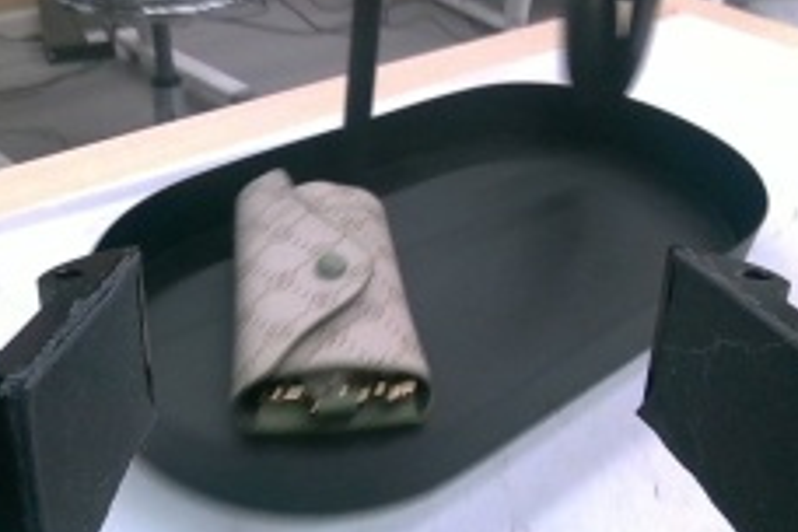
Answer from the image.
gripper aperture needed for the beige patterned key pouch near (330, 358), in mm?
57 millimetres.
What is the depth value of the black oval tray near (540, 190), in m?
0.366 metres.
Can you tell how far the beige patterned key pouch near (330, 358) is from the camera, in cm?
23.3 centimetres.
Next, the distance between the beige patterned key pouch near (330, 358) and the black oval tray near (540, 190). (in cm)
18.1 centimetres.
